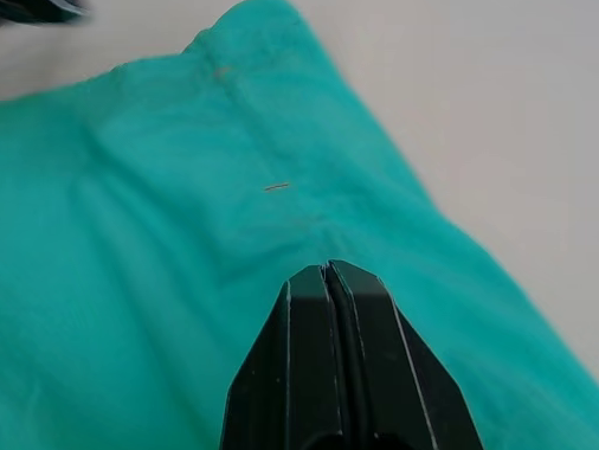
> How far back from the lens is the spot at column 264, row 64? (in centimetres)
22.9 centimetres, roughly.
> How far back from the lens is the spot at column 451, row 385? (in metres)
The camera is 0.064 metres from the spot at column 451, row 385.
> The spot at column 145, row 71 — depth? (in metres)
Looks like 0.233 metres.
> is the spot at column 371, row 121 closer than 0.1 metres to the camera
Nope
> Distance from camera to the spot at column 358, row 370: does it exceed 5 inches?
Nope
